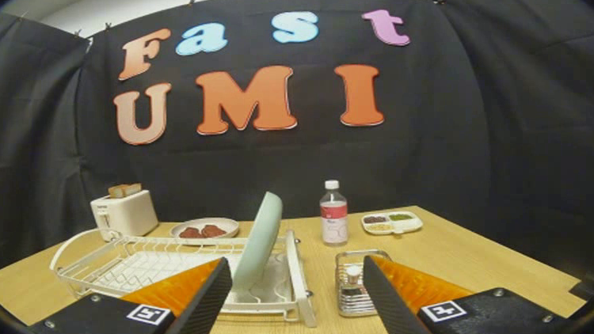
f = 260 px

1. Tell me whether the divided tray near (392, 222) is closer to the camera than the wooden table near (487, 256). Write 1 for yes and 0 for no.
0
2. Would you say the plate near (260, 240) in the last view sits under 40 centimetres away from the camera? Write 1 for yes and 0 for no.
1
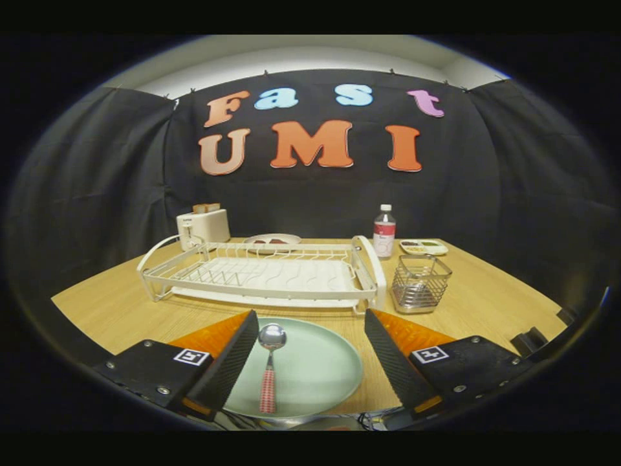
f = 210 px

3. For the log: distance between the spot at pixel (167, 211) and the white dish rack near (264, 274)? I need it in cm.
Somewhere around 82.5 centimetres.
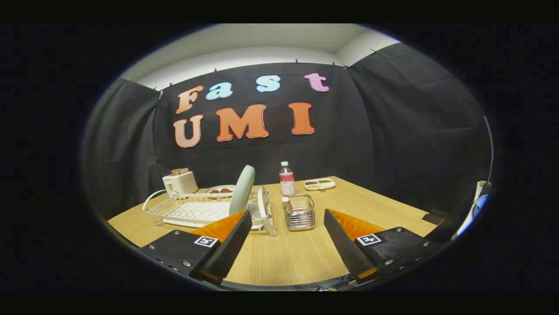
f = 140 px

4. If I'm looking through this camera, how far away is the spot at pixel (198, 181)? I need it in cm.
About 87.0 centimetres.
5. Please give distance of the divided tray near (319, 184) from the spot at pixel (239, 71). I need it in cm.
Around 106.4 centimetres.
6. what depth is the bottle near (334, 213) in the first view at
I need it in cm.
Roughly 55.6 centimetres.
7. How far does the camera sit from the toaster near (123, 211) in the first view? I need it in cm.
Estimated at 57.9 centimetres.
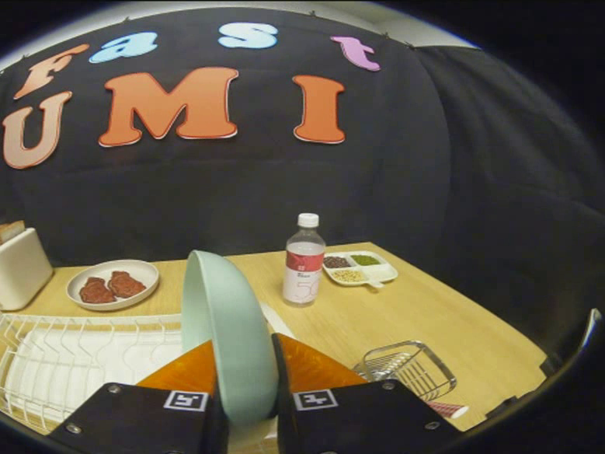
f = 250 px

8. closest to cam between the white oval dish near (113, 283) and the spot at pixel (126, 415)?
Going with the spot at pixel (126, 415).
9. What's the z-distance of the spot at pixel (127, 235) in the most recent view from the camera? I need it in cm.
It's 53.2 centimetres away.
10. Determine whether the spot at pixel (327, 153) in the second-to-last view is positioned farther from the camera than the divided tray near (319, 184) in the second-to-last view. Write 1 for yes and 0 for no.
1
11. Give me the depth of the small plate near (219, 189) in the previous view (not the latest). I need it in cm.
Roughly 76.3 centimetres from the viewpoint.
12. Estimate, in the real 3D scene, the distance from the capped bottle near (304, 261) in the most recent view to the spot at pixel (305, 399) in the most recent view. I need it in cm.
About 32.6 centimetres apart.
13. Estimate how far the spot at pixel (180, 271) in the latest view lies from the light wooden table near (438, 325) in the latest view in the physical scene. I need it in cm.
It's about 53.3 centimetres.
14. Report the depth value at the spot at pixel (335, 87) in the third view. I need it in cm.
Its depth is about 87.4 centimetres.
